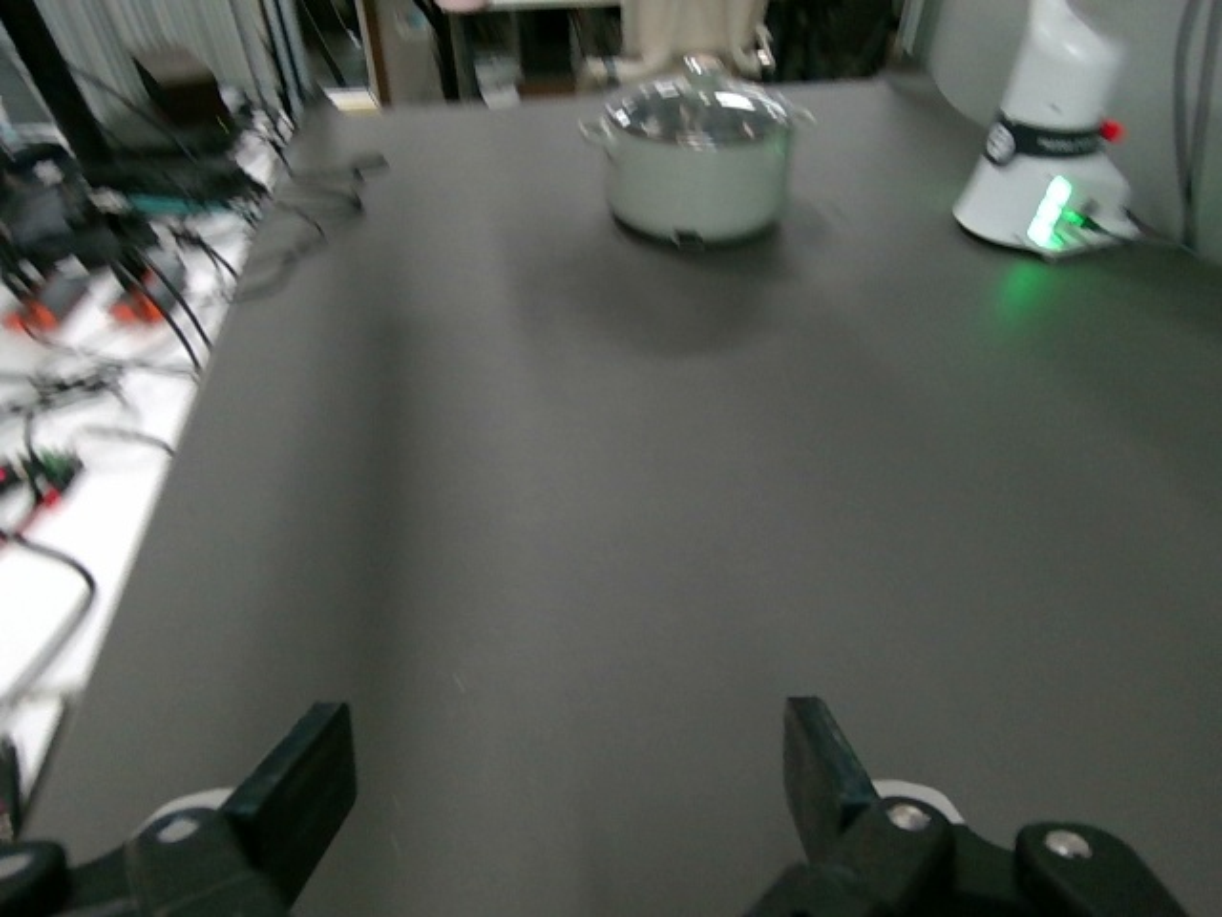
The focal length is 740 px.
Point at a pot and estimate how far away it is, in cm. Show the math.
Position in the image: (697, 142)
Edge pixels: (599, 117), (787, 186)
Size in the image = √((787 - 599)² + (186 - 117)²) = 200 px
Physical size ≈ 25.2 cm
Depth = focal length × physical size / size in the image = 740 × 25.2 / 200 = 93.2 cm
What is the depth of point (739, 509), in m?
0.611
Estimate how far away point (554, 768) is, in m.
0.452
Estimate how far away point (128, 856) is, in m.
0.102
